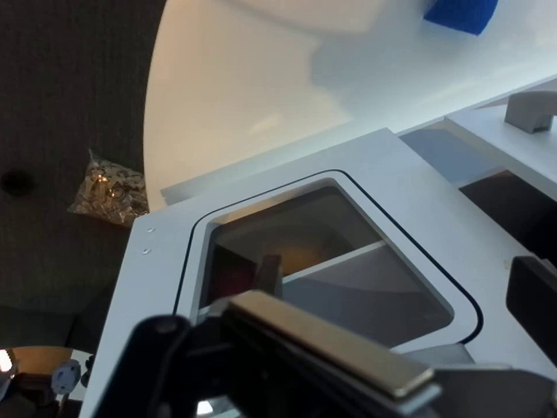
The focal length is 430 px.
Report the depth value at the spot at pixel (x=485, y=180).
Approx. 28.9 cm
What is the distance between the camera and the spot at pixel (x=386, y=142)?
Approx. 36.8 cm
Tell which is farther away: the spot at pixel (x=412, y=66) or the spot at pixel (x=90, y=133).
The spot at pixel (x=90, y=133)
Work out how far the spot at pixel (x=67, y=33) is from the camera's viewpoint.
Approx. 105.5 cm
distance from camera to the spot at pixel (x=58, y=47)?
Approx. 106.6 cm
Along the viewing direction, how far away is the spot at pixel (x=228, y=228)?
Approx. 36.1 cm
